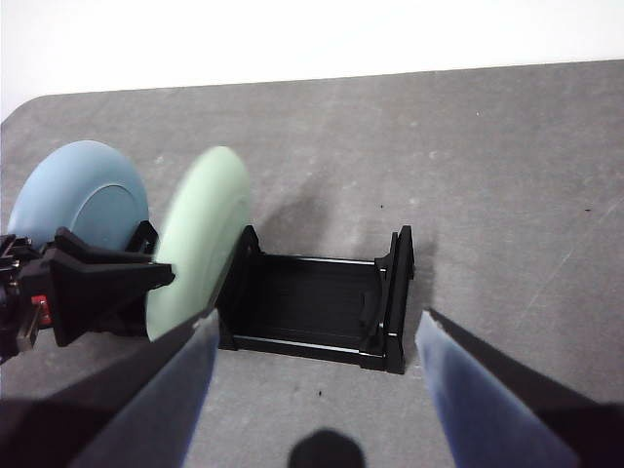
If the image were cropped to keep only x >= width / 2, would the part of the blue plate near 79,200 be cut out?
Yes
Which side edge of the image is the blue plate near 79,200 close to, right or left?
Left
